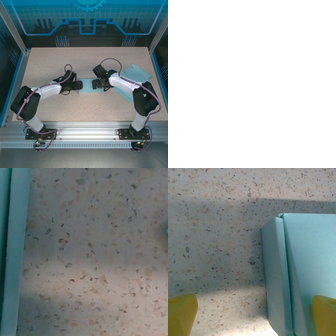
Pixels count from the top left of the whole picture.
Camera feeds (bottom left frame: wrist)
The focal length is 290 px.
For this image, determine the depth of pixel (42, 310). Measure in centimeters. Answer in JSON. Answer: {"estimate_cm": 15}
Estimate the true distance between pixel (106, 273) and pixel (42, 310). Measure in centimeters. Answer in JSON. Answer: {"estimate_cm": 4}
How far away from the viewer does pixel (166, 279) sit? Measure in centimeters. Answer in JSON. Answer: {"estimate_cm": 16}
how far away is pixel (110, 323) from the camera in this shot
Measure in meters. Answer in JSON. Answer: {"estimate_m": 0.16}
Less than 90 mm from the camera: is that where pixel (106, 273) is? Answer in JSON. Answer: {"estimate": false}
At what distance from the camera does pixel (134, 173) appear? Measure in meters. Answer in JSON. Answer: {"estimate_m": 0.16}
